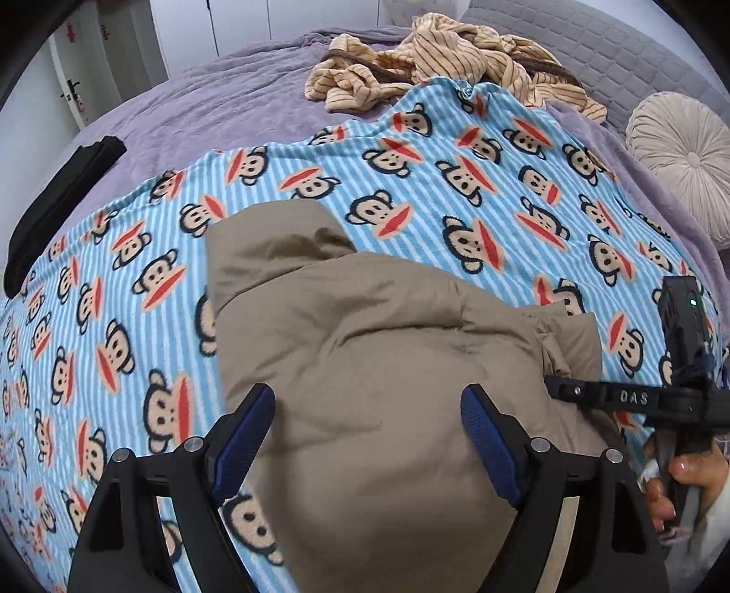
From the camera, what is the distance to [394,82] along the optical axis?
0.451m

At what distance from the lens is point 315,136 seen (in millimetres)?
408

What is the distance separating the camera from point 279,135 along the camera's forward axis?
423 millimetres

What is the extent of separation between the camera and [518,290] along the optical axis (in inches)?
10.96

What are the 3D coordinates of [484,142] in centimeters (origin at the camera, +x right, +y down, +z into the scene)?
(18.7, -27.0, 36.3)

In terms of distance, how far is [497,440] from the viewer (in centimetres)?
7.6

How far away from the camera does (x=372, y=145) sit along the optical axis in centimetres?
37.4

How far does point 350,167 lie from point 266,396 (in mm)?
359

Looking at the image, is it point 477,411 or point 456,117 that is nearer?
point 477,411

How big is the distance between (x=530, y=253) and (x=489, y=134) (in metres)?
0.231

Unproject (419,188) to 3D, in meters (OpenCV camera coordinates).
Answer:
(0.069, -0.161, 0.340)

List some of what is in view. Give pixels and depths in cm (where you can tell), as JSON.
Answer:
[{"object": "purple bedspread", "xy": [205, 106], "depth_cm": 48.2}, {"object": "grey headboard", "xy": [617, 58]}, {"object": "black cloth", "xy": [55, 201]}, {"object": "tan padded jacket", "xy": [388, 365]}, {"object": "round pleated cushion", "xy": [683, 161]}]

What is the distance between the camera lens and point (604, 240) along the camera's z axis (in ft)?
0.963

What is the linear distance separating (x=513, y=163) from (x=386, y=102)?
0.284m

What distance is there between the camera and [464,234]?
30.9cm

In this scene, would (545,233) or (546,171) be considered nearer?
(545,233)

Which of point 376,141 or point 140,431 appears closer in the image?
point 140,431

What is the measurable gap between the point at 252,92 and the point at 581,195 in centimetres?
77.4
